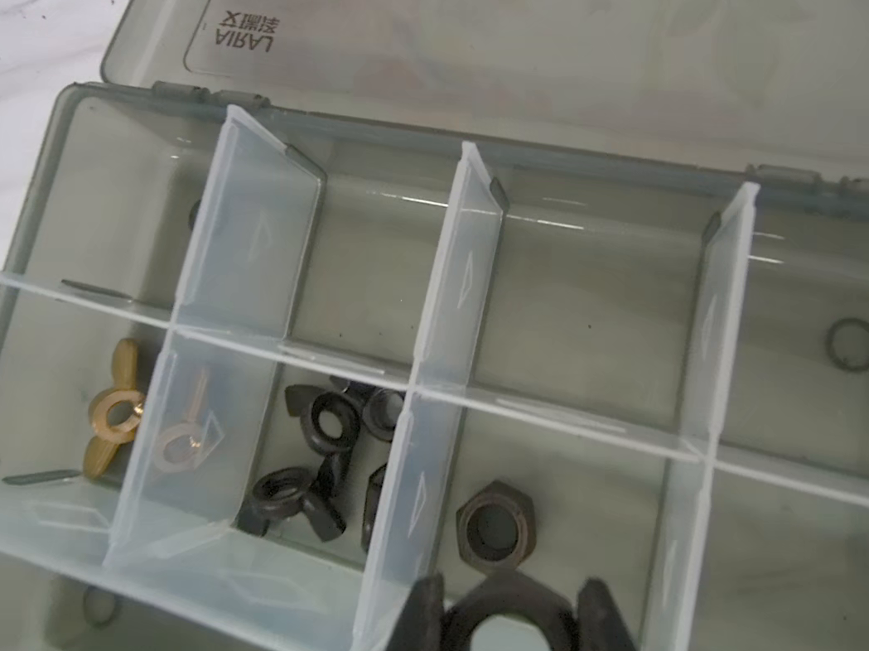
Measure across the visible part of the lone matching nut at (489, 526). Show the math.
True size ≈ 2.4 cm
Opposite edges: (457, 529), (535, 523)
Size in the image = √((535 - 457)² + (529 - 523)²) = 78 px
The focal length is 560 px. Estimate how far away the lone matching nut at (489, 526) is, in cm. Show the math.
Distance from the camera = focal length × true size / size in the image = 560 × 2.4 / 78 = 17.2 cm
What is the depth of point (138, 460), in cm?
15.0
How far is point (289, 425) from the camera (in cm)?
20.4
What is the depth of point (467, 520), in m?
0.17
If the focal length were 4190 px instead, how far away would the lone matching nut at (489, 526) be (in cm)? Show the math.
Distance from the camera = focal length × true size / size in the image = 4190 × 2.4 / 78 = 128.9 cm
